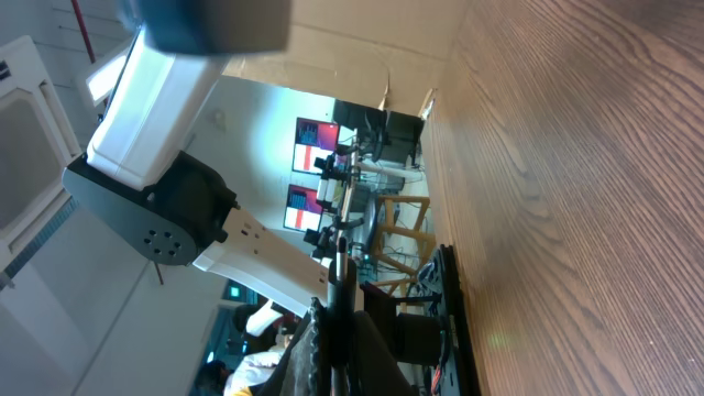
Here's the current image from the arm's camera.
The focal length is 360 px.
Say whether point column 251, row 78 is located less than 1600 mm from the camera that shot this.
yes
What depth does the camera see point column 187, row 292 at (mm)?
I'd say 4392 mm.
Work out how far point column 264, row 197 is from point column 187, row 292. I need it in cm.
roughly 151.5 cm
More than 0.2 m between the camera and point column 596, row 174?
yes
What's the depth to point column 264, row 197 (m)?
Roughly 4.374 m from the viewpoint.
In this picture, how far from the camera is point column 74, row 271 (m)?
About 3.158 m.
